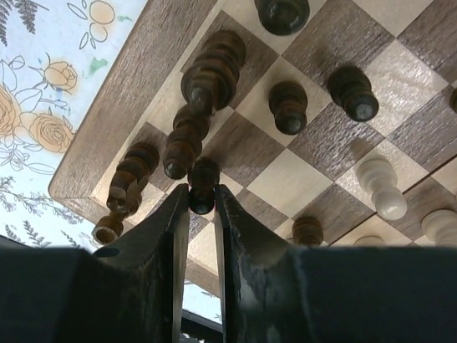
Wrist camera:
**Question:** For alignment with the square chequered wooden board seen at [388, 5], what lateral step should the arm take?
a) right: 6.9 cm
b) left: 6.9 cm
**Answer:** a

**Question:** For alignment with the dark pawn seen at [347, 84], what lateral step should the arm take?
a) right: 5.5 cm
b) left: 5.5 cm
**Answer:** a

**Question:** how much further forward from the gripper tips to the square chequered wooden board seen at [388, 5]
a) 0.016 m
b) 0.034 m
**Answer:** b

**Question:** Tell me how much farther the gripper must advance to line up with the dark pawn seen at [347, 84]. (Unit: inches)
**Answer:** 0.6 in

